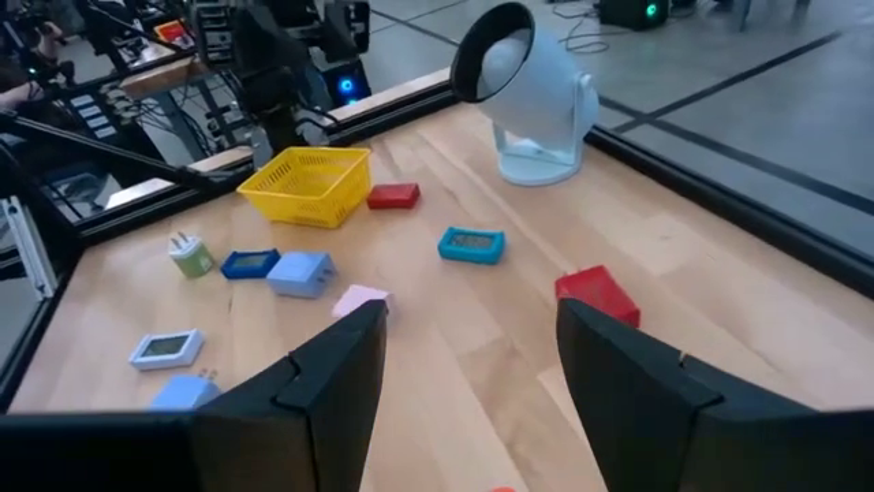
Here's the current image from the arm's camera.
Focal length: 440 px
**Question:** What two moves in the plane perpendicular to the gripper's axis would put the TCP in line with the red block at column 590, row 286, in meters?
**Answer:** 0.116 meters right, 0.105 meters down

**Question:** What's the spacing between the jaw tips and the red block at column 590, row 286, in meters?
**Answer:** 0.280 meters

